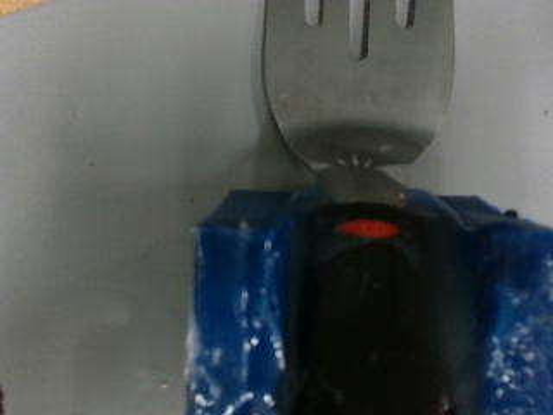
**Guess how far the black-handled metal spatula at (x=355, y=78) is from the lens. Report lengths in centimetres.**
Maybe 11.7 cm.

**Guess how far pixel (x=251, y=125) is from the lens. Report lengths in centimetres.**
Maybe 12.0 cm.

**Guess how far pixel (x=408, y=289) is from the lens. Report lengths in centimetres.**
Maybe 7.3 cm.

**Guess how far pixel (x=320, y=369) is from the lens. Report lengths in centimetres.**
Maybe 6.8 cm.

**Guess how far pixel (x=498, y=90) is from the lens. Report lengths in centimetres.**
Maybe 12.1 cm.

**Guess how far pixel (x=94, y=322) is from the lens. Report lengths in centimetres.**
Maybe 11.5 cm.

